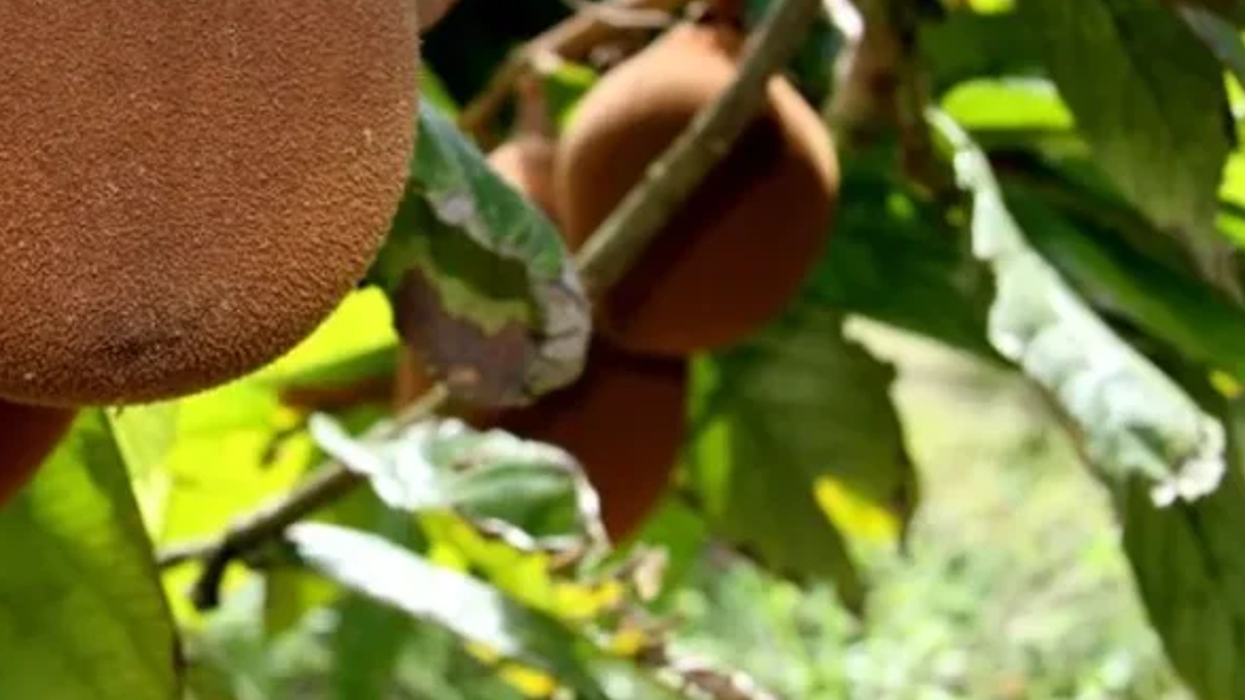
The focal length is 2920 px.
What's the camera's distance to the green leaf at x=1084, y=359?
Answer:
0.451 metres
